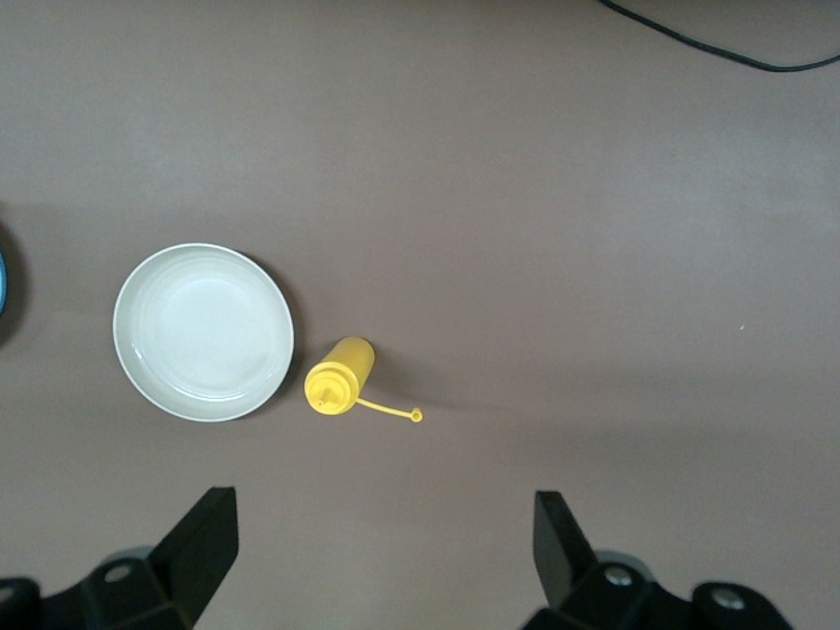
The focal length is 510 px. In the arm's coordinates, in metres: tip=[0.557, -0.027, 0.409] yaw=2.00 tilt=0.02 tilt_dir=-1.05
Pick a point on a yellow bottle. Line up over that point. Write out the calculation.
Yellow bottle: at (334, 383)
Where the gripper would land: (417, 327)
Offset right in the image ≈ -0.067 m
Offset up in the image ≈ -0.026 m
Image right, in the arm's axes = (cos(yaw), sin(yaw)) = (cos(2.00), sin(2.00)) = (-0.416, 0.909)
Image up, in the arm's axes = (-sin(yaw), cos(yaw)) = (-0.909, -0.416)
Move = offset right × image right + offset up × image up = -0.067 × (-0.416, 0.909) + (-0.026) × (-0.909, -0.416) = (0.052, -0.050) m
Target = tip + move = (0.557, -0.027) + (0.052, -0.050) = (0.609, -0.077) m
Distance to move = √(0.052² + (-0.050)²) = 0.072 m
Lined up before the move (within 0.02 m)? 0.072 ≥ 0.02, so no
